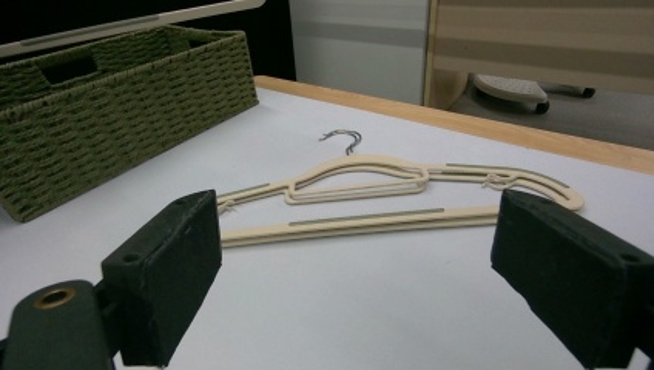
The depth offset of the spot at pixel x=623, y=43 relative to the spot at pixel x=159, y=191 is 672 mm.
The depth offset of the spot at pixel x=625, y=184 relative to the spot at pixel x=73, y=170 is -67 mm.
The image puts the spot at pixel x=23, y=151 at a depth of 366 mm.
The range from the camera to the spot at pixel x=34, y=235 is 364 mm.
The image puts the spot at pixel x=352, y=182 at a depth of 387 mm.
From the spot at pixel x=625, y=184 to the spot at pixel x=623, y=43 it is 1093 mm.
